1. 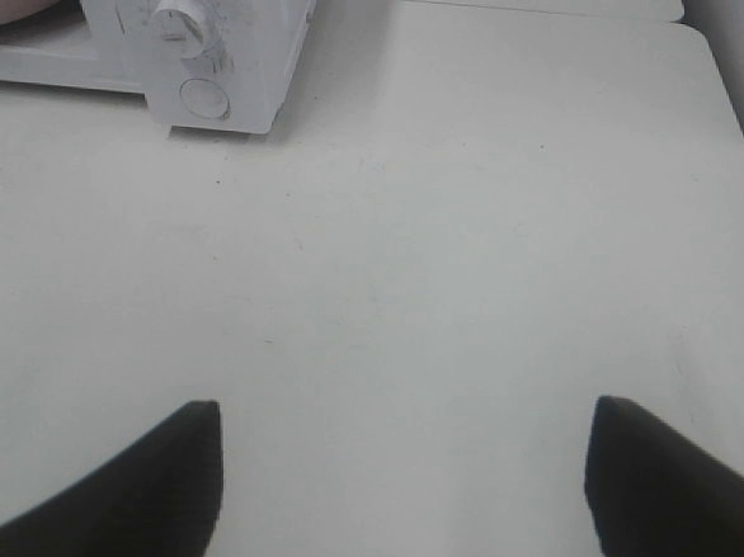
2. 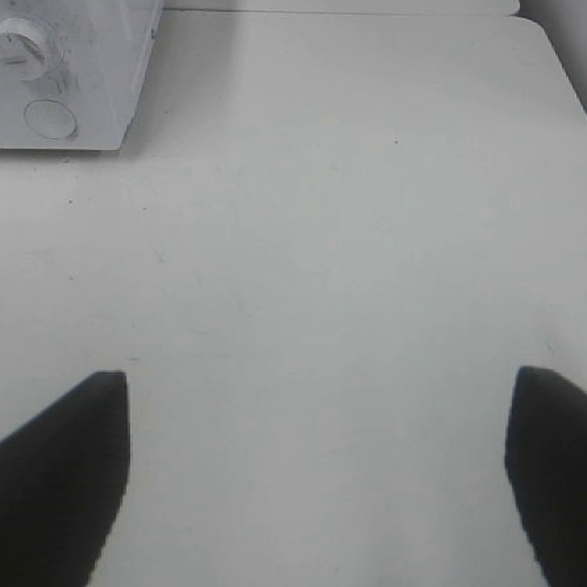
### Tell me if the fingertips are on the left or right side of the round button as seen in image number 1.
right

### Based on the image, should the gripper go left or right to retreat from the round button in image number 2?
right

